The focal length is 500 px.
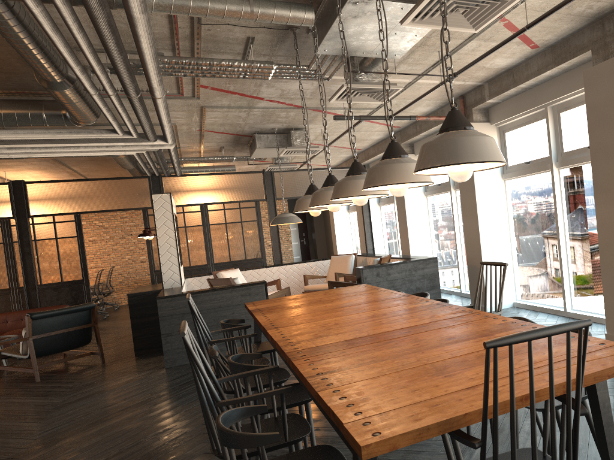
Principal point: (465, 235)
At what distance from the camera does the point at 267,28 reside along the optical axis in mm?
4107

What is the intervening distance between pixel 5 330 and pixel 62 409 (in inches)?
181

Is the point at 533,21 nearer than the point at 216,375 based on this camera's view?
No

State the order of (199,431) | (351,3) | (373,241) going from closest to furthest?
(351,3) → (199,431) → (373,241)

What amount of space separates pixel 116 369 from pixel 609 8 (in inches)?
263

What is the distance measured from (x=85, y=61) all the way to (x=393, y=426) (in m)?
4.85

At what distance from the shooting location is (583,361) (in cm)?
153

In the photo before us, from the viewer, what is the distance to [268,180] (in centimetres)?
1019

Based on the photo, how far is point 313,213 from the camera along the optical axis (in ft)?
13.8

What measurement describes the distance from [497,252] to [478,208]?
2.29ft

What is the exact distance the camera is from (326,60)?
4.45 m

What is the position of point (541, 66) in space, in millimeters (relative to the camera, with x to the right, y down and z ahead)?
(851, -1885, 5582)

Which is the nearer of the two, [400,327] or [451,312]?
[400,327]

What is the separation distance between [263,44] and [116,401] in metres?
3.57

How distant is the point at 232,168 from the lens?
10511mm

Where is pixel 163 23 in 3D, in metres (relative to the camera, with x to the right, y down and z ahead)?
(-2.33, -1.64, 3.85)

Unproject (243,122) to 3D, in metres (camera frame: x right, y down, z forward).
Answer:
(-3.28, -1.67, 7.38)

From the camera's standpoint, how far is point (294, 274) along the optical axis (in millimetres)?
9688

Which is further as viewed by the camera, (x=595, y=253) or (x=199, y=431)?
(x=595, y=253)

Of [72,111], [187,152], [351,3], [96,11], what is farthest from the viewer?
[187,152]

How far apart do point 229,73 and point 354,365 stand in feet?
11.6

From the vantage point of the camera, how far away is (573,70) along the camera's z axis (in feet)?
18.1

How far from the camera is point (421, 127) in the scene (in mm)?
8576
